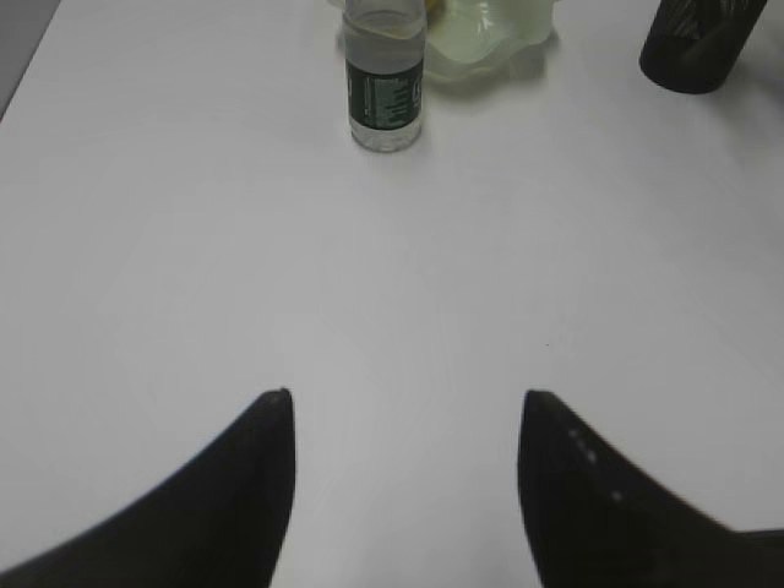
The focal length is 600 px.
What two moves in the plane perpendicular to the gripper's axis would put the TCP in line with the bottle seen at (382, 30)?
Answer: 1.1 cm to the left, 7.9 cm up
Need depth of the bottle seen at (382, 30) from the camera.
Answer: roughly 41.0 cm
